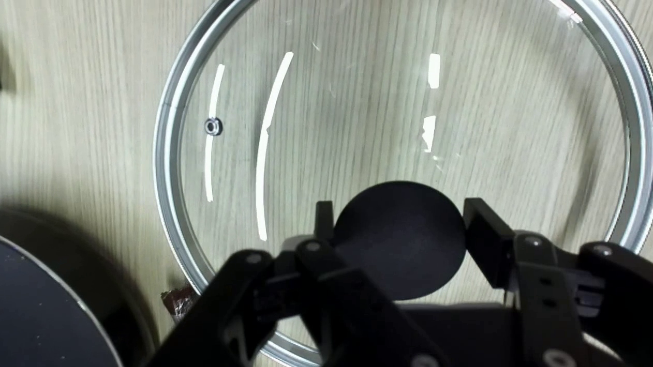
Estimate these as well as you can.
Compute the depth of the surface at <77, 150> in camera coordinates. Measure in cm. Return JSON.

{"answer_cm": 31.0}

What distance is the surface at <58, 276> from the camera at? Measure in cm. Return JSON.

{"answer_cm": 27.1}

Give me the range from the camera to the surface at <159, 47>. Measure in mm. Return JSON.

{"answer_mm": 273}

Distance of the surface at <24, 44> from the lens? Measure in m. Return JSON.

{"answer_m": 0.292}

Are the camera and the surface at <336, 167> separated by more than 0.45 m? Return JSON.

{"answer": false}

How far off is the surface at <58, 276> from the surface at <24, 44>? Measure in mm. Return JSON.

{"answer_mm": 180}

